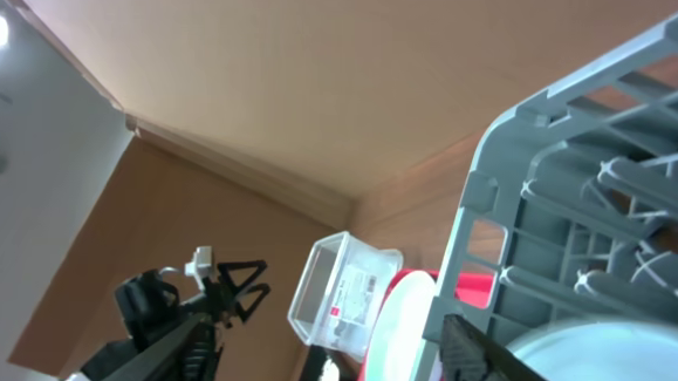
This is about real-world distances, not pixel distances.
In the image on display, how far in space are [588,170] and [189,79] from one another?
69.3 cm

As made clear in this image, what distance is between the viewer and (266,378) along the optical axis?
107.4 centimetres

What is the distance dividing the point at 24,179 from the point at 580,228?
2.843 m

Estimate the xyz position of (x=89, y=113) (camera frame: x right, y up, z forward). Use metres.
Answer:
(-1.616, 0.501, 2.396)

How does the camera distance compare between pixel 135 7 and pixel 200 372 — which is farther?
pixel 135 7

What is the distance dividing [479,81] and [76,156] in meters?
2.615

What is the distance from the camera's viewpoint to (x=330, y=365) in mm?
744

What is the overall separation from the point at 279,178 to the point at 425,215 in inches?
27.94

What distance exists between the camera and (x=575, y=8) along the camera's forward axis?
31.1 centimetres

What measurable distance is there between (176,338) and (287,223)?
1.154 meters

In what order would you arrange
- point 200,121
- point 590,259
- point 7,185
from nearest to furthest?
point 590,259 < point 200,121 < point 7,185

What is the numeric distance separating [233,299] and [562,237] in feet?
1.500

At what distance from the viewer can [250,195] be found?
120.9cm

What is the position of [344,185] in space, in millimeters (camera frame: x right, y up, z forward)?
(16, 13, 1092)

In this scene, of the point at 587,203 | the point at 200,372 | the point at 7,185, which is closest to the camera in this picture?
the point at 200,372

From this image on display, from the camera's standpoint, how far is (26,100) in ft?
7.555

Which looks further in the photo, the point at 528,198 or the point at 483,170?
the point at 483,170

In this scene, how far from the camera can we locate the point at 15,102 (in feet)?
7.484

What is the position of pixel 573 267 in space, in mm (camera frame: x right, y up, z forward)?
(165, -55, 270)

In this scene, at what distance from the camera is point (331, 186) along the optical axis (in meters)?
1.160

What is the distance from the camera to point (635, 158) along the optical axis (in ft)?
0.835

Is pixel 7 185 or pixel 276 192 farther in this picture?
pixel 7 185

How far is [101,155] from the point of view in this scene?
7.759 feet
